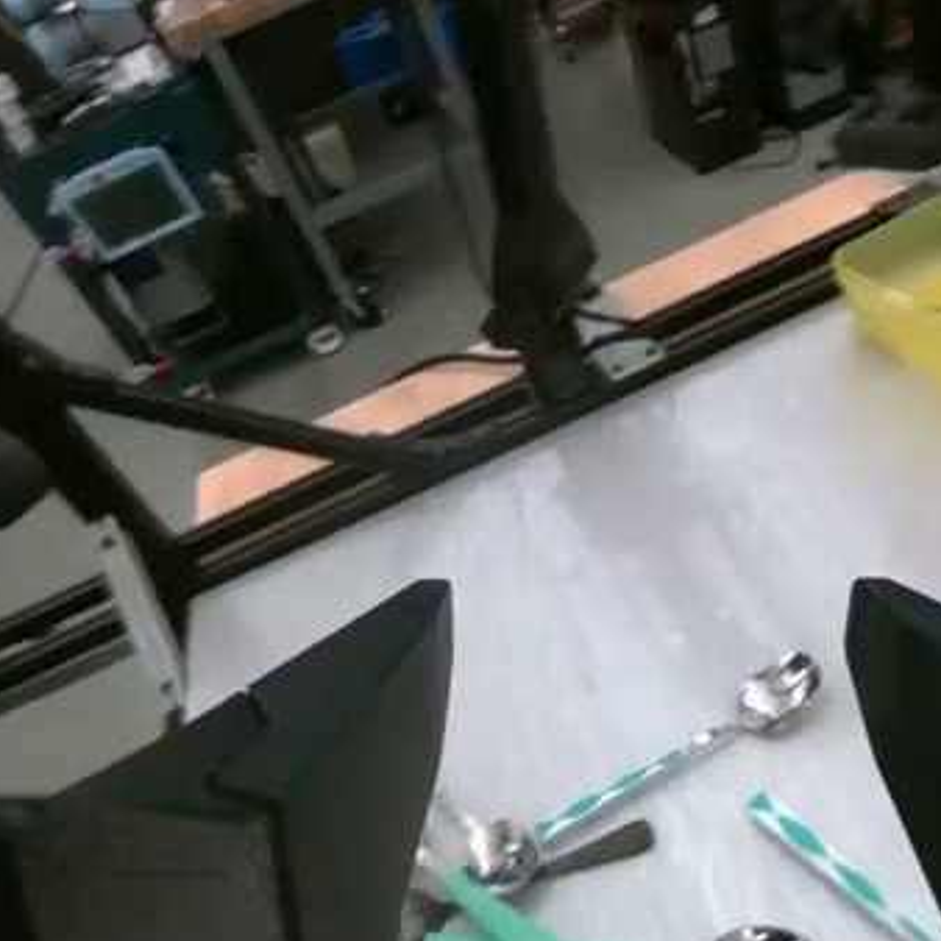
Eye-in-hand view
Hand cam up/down from the gripper's centerline for the spoon near [775, 691]:
down
lateral correction for the spoon near [775, 691]:
4.1 in right
